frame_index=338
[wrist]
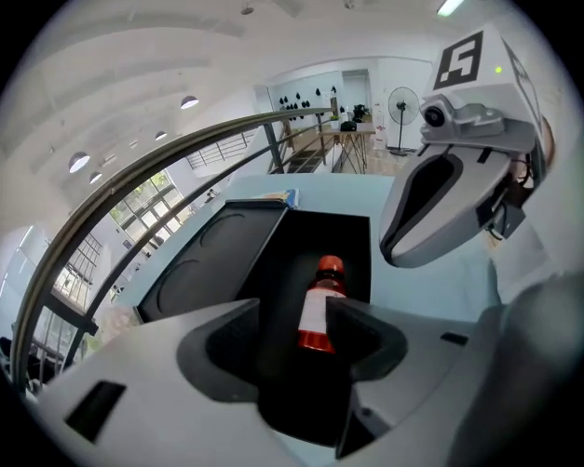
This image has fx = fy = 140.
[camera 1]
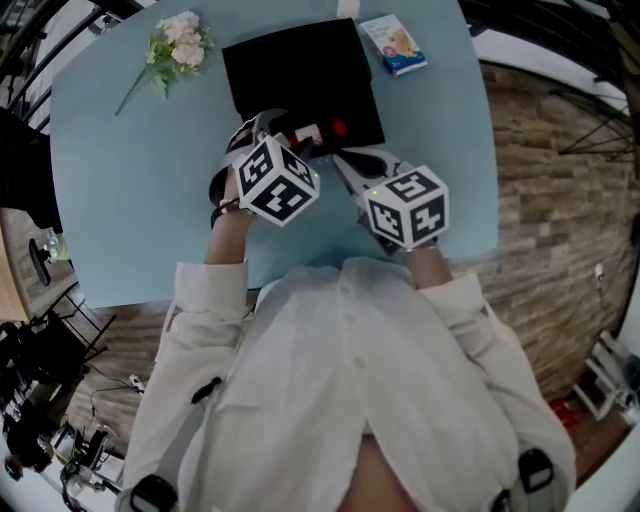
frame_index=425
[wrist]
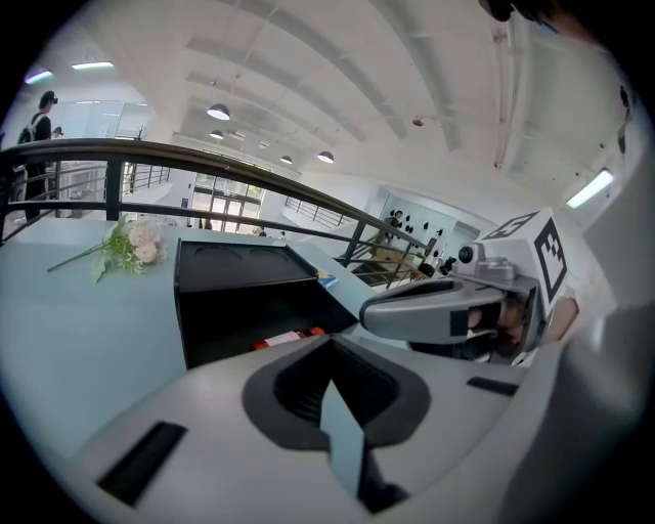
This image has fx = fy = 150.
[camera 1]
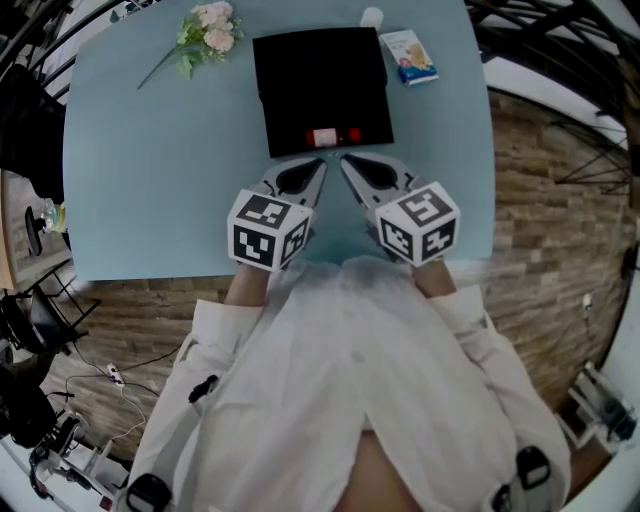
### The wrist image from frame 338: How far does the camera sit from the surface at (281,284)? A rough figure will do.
about 0.2 metres

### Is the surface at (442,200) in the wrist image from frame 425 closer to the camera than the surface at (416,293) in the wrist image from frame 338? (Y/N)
N

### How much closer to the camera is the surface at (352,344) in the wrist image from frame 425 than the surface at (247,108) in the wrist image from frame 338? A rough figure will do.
3.7 metres

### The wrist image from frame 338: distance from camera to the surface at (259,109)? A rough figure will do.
about 4.0 metres

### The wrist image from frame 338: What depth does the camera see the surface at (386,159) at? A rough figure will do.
about 2.6 metres

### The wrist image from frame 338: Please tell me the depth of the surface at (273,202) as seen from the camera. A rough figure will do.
about 0.2 metres

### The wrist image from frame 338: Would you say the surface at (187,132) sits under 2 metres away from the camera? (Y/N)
N

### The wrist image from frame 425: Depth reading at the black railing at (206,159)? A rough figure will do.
about 0.4 metres

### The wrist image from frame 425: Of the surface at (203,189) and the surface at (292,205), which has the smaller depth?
the surface at (203,189)

